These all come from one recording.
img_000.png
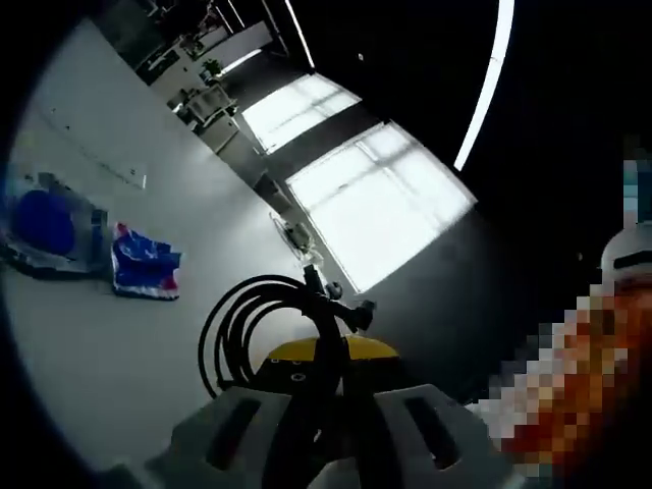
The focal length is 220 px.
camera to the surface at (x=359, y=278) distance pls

~2.24 metres.

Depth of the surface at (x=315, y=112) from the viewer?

~3.17 metres.

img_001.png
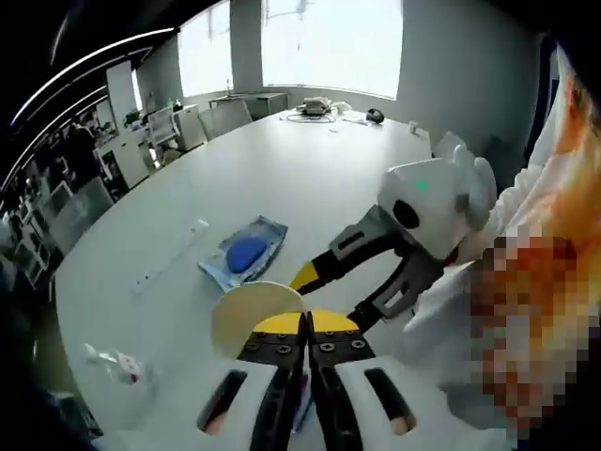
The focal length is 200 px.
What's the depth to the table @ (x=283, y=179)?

~0.68 metres.

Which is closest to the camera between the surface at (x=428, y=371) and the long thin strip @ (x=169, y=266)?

The surface at (x=428, y=371).

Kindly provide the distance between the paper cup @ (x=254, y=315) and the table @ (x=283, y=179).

~0.60 metres.

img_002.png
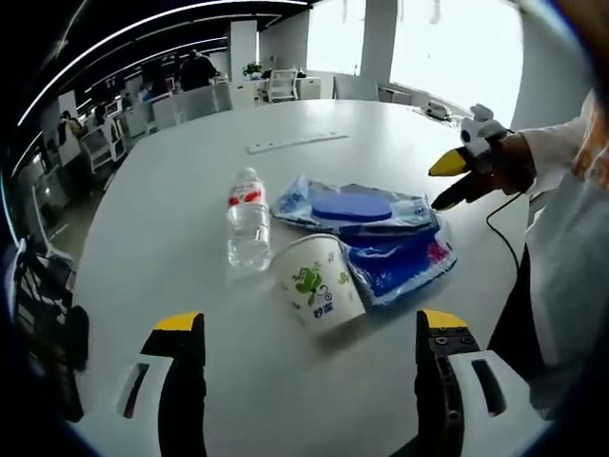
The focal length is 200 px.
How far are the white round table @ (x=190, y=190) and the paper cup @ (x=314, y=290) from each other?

~0.32 metres.

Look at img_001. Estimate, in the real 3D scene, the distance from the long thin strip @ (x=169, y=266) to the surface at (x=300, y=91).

~2.41 metres.

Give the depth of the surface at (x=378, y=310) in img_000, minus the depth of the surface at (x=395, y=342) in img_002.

1.86 metres.

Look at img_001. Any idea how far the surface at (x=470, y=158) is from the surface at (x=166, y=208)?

~0.77 metres.

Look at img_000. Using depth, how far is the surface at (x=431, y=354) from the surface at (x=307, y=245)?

~1.59 metres.

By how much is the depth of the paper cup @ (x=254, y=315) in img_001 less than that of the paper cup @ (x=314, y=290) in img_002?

0.04 metres.

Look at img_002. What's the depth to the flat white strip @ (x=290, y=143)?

~0.49 metres.

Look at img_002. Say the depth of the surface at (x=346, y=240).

~0.23 metres.

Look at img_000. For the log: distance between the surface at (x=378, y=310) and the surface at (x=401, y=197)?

~1.31 metres.

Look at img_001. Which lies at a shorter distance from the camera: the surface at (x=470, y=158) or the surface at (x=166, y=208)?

The surface at (x=470, y=158).

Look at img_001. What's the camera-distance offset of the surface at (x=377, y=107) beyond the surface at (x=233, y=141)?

~0.81 metres.

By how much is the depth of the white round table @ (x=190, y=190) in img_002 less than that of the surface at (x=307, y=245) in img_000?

1.28 metres.

